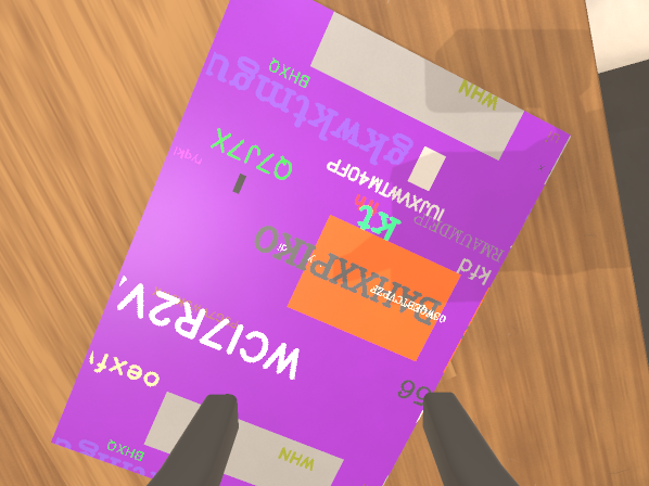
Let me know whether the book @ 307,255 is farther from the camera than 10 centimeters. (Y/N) Y
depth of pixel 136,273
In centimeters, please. 19.4 centimeters.
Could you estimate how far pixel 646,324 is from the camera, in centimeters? Pixel 646,324 sits about 81.0 centimeters away.
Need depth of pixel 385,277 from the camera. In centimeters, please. 20.0 centimeters from the camera.
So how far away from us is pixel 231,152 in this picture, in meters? 0.187 meters.
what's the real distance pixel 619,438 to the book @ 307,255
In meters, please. approx 0.216 meters
